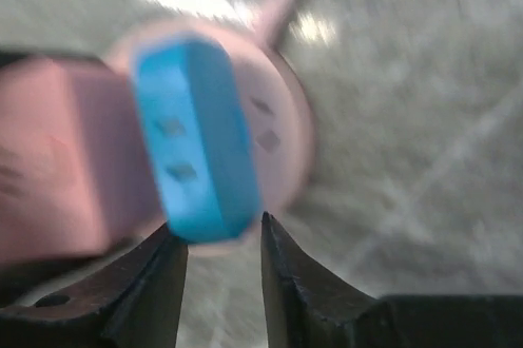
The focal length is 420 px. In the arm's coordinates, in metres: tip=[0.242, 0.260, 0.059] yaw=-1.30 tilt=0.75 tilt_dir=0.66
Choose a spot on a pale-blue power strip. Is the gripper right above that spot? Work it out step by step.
Pale-blue power strip: at (191, 114)
Going straight down, the gripper lands at: (222, 226)
Gap right in the image ~ 0.002 m
Gap up in the image ~ 0.040 m
Image right, in the arm's axes = (cos(yaw), sin(yaw)) = (cos(-1.30), sin(-1.30)) = (0.267, -0.964)
Image up, in the arm's axes = (-sin(yaw), cos(yaw)) = (0.964, 0.267)
Move = gap right * image right + gap up * image up = 0.002 * (0.267, -0.964) + 0.040 * (0.964, 0.267) = (0.039, 0.009) m
Goal = tip + move = (0.242, 0.260) + (0.039, 0.009) = (0.281, 0.269) m
Distance to move = sqrt(0.039**2 + 0.009**2) = 0.040 m
Lined up (within 0.02 m)? 0.040 >= 0.02, so no
